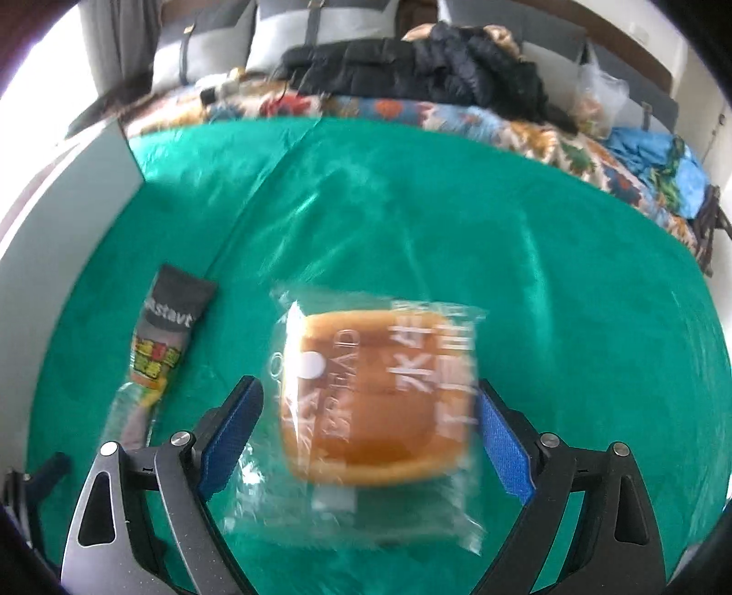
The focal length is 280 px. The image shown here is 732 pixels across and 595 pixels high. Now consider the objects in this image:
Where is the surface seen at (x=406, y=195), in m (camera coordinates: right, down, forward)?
(0.037, -0.089, 0.220)

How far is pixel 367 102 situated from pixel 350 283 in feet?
1.866

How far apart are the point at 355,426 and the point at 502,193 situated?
9.56 inches

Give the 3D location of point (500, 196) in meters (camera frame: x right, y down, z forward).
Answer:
(0.129, -0.099, 0.227)

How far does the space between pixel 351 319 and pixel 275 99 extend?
27.61 inches

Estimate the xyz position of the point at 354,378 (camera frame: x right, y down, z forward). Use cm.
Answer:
(-0.2, 2.7, 9.8)

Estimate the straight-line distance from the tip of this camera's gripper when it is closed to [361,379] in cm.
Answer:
3.3

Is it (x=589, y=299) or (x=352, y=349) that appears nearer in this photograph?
(x=352, y=349)

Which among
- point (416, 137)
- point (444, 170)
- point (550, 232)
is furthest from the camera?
point (416, 137)

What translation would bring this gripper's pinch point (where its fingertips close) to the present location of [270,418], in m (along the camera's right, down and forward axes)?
(-0.047, 0.022, 0.001)

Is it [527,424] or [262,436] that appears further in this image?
[262,436]

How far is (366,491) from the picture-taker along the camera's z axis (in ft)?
0.370

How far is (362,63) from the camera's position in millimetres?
556

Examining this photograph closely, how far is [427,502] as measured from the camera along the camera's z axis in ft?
0.360

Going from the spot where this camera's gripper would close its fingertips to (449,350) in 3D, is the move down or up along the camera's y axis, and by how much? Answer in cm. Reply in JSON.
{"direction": "up", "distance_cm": 1.8}

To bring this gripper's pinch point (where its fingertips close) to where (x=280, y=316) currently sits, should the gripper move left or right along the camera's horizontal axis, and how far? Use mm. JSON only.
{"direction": "left", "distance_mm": 49}

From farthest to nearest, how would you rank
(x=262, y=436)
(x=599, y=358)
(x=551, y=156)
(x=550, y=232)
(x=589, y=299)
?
(x=551, y=156) → (x=550, y=232) → (x=589, y=299) → (x=599, y=358) → (x=262, y=436)

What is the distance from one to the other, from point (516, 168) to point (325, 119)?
0.238m

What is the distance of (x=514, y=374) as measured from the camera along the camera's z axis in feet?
0.473

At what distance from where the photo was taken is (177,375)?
14.0cm

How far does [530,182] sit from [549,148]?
406 mm

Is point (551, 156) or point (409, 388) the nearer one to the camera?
point (409, 388)

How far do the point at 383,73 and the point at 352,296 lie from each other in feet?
2.297

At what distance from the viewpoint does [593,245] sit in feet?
0.670

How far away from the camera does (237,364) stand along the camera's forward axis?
0.480 ft

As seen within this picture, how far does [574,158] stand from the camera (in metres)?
0.464

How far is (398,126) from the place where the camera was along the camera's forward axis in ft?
0.957
